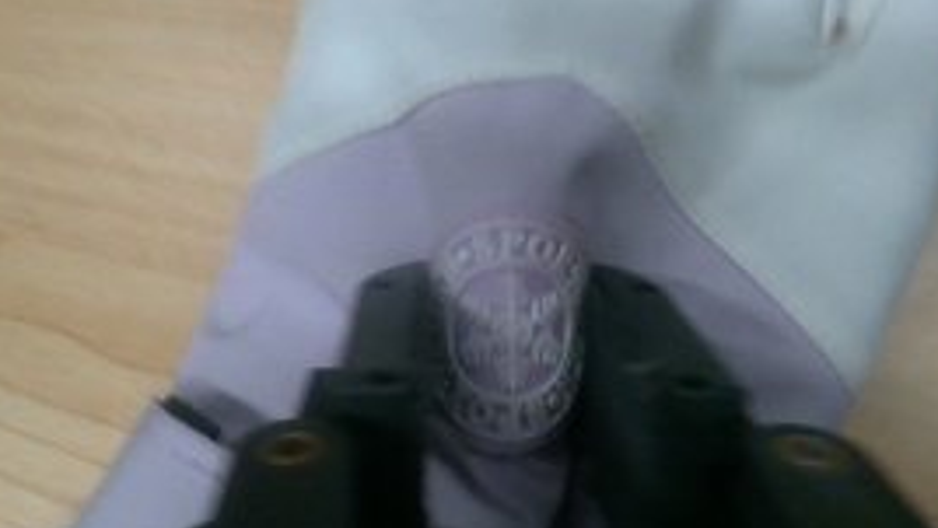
If this photo were flipped upside down, would the round embossed badge appear above the glove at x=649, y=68? yes
Rotate the picture 90 degrees anticlockwise: which edge, bottom or top, is the glove now closer to? top
